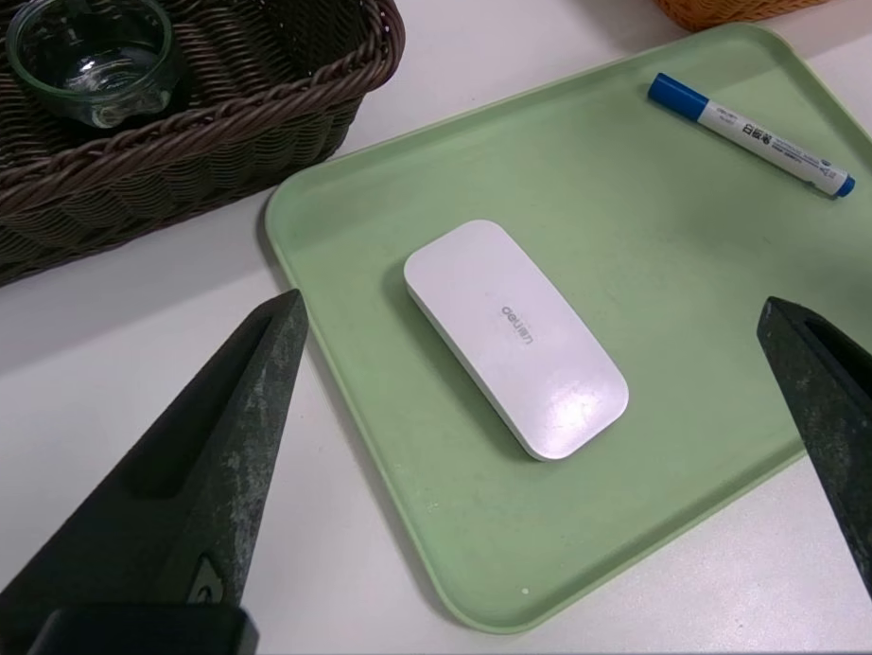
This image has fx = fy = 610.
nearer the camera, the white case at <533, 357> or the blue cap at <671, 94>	white case
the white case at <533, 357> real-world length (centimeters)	13
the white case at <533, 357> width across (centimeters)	6
